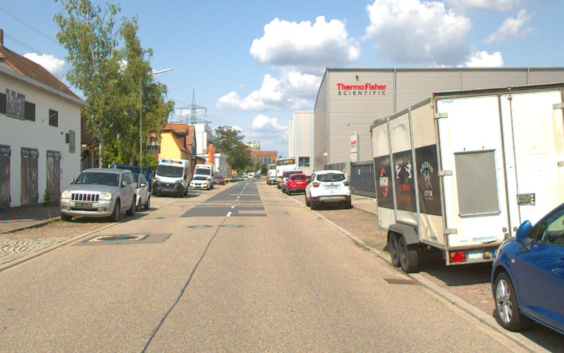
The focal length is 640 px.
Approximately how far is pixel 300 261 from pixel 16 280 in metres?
4.93

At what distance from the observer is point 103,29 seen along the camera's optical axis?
38.7 m

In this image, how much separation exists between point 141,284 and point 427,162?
465 cm

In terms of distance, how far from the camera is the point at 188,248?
13.7 meters

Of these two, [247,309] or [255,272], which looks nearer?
[247,309]

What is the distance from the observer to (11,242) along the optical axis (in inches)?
572

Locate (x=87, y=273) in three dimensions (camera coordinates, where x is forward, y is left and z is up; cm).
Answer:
(1064, 325, -154)

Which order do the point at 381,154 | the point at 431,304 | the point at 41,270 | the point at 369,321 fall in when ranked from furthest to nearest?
the point at 381,154 → the point at 41,270 → the point at 431,304 → the point at 369,321

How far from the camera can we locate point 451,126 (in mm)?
9248

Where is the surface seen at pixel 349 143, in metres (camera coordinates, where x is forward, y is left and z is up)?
(58.99, -6.19, 2.93)

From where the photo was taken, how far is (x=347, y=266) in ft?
37.8

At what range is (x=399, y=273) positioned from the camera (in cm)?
1077

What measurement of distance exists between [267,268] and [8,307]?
169 inches

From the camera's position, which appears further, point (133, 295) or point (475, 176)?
point (475, 176)

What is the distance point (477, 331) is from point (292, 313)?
200 centimetres

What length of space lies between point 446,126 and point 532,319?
3455 mm

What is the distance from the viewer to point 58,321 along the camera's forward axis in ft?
22.8

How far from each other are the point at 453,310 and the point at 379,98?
171 feet

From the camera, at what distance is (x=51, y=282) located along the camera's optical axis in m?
9.74

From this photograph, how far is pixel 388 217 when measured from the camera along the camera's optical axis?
12925 millimetres

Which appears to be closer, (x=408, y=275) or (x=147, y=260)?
(x=408, y=275)

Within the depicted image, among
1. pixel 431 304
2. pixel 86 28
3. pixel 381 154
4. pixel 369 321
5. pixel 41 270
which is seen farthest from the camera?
pixel 86 28

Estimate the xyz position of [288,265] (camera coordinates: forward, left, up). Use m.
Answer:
(11.25, -0.11, -1.49)
